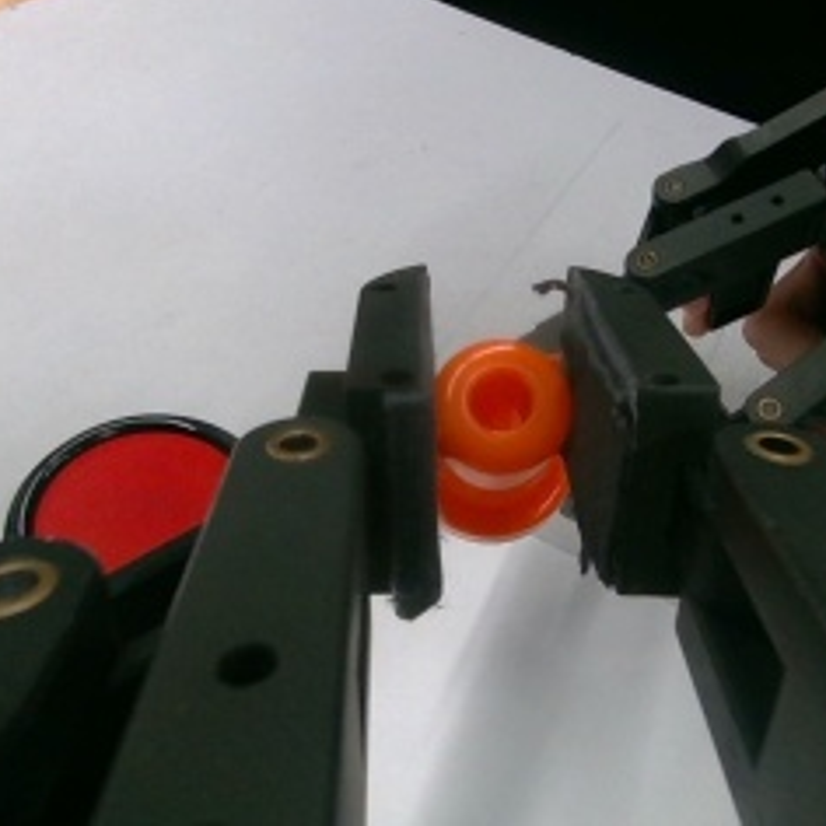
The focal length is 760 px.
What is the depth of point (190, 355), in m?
0.257
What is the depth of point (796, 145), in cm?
17.9
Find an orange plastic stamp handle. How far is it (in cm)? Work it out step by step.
Location: (502, 404)
Endpoints: (502, 341), (502, 540)
Apparent size = 540 − 341 = 199 px
Real size ≈ 2.8 cm
Distance from the camera = focal length × real size ÷ apparent size = 760 × 2.8 ÷ 199 = 10.7 cm
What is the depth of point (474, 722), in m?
0.192
